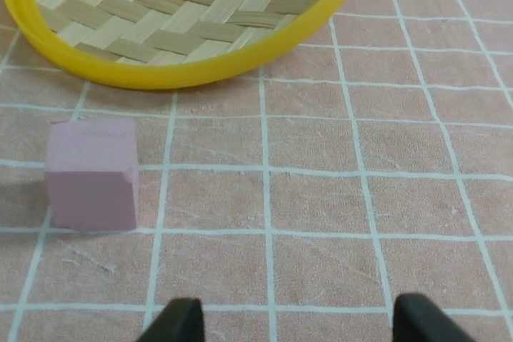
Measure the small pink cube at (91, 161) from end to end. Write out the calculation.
Actual size ≈ 4.8 cm
Edges: (91, 120), (91, 230)
Size in the image = 230 − 120 = 110 px
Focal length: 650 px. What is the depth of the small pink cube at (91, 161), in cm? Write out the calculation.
Distance from the camera = focal length × actual size / size in the image = 650 × 4.8 / 110 = 28.4 cm
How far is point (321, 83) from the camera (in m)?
0.376
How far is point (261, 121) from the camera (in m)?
0.346
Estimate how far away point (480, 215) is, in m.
0.304
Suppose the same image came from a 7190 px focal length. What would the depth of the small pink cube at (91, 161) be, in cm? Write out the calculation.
Distance from the camera = focal length × actual size / size in the image = 7190 × 4.8 / 110 = 313.7 cm
